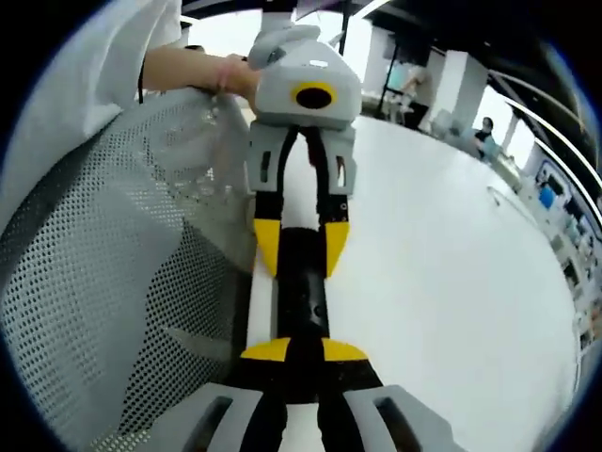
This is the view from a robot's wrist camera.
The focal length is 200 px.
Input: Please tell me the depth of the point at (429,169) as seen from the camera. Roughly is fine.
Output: 15 in
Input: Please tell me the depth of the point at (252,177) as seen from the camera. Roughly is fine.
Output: 6 in
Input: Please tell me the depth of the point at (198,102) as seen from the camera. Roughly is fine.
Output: 6 in
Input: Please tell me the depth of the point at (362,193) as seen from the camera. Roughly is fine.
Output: 11 in
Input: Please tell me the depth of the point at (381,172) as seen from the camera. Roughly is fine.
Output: 13 in
